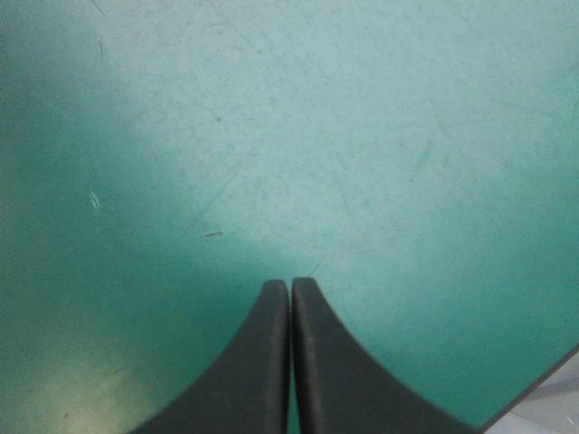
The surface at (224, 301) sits 18.4 cm from the camera.
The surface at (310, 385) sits 7.1 cm from the camera.
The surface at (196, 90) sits 19.9 cm from the camera.
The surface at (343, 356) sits 7.9 cm from the camera.
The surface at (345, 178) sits 19.5 cm from the camera.
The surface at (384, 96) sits 20.2 cm from the camera.
